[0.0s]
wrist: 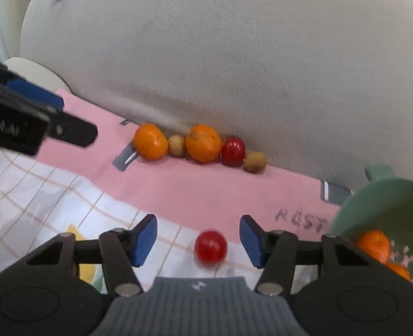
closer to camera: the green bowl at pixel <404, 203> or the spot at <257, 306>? the spot at <257, 306>
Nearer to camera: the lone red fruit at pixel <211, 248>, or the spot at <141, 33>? the lone red fruit at pixel <211, 248>
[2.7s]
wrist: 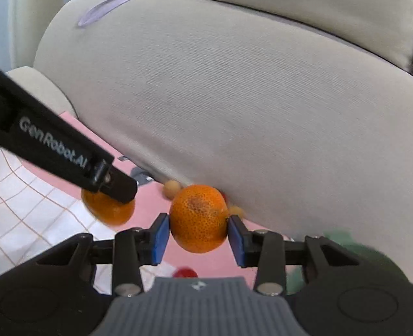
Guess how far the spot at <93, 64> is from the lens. ~35.2 centimetres
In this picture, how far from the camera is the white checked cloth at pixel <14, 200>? ~25.0 centimetres
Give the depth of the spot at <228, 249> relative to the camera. ~29.0 centimetres
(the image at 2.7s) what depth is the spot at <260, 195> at ~29.9 centimetres
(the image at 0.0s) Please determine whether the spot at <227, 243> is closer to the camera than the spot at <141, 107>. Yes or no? yes
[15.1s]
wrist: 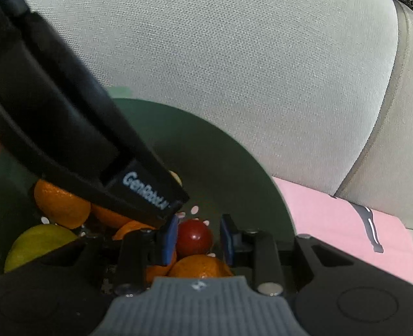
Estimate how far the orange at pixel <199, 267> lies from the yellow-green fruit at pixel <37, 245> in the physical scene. ~9.9 centimetres
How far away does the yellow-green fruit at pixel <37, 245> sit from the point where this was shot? ~11.0 centimetres
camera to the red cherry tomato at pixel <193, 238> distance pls ~16.4 centimetres
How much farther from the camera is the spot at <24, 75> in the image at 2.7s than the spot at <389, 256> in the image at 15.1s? 17.5 centimetres
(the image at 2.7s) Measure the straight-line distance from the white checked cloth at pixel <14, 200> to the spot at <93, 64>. ~24.9 centimetres
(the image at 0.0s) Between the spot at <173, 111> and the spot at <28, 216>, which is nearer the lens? the spot at <28, 216>
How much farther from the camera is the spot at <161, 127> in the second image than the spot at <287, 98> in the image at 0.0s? 6.4 centimetres
